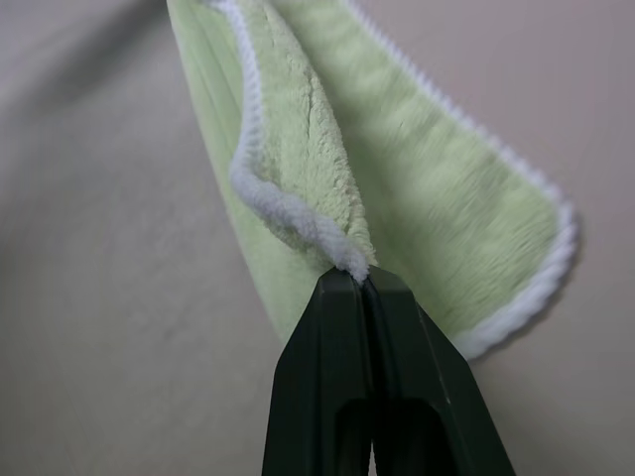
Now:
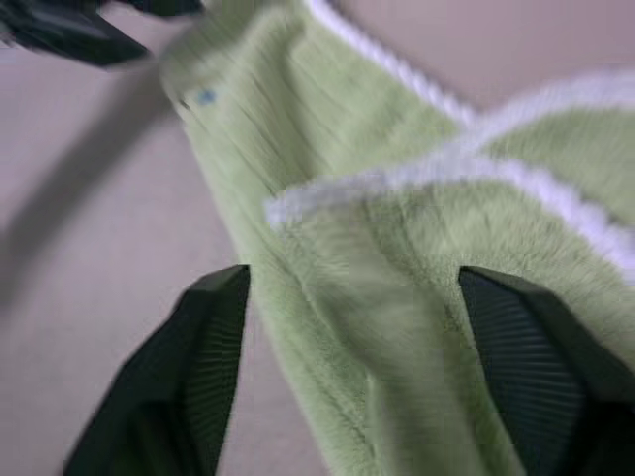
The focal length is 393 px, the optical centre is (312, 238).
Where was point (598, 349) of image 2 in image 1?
on the gripper
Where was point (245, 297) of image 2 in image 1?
on the gripper
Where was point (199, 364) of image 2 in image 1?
on the gripper
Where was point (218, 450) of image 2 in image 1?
on the gripper
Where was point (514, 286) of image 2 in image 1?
on the gripper
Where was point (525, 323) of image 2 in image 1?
on the gripper
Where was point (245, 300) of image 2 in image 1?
on the gripper
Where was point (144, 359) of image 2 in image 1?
on the gripper
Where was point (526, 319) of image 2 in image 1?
on the gripper
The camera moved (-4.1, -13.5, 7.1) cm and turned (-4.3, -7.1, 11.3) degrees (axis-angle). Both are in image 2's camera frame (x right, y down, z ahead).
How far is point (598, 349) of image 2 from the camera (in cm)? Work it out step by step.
In image 1: it moves with the camera, so can't triangulate
Depth by eye ≈ 6.4 cm
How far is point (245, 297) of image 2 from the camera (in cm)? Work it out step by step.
In image 1: it moves with the camera, so can't triangulate
Depth by eye ≈ 9.9 cm
